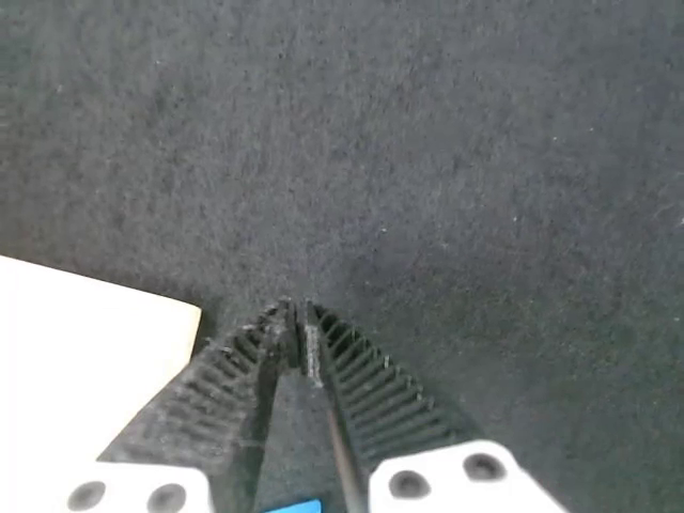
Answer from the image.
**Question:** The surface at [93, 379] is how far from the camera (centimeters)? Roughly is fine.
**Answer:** Approximately 15 centimeters.

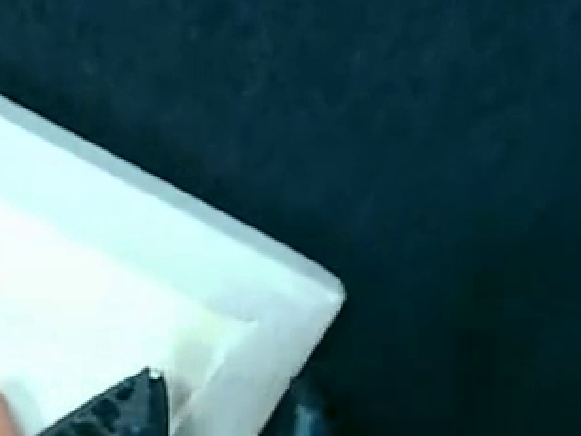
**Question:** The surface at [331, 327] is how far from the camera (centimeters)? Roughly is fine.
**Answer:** Approximately 13 centimeters.

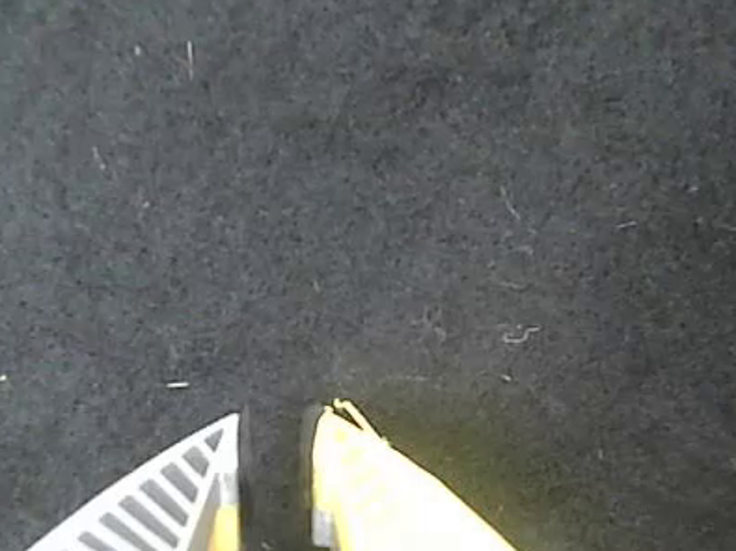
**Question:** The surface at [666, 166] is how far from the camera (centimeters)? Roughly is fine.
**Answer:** Approximately 14 centimeters.

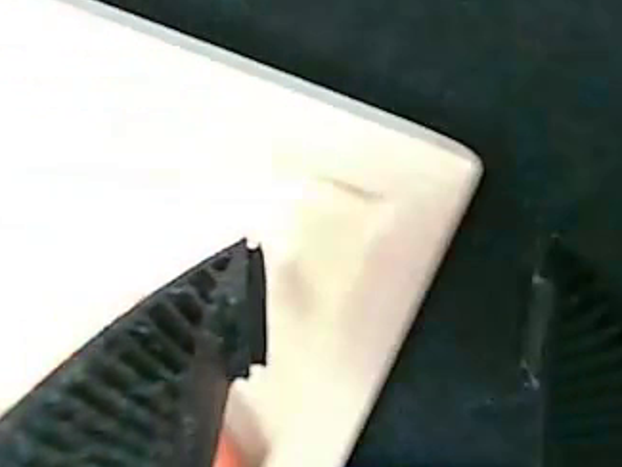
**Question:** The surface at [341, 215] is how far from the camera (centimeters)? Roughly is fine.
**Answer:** Approximately 13 centimeters.

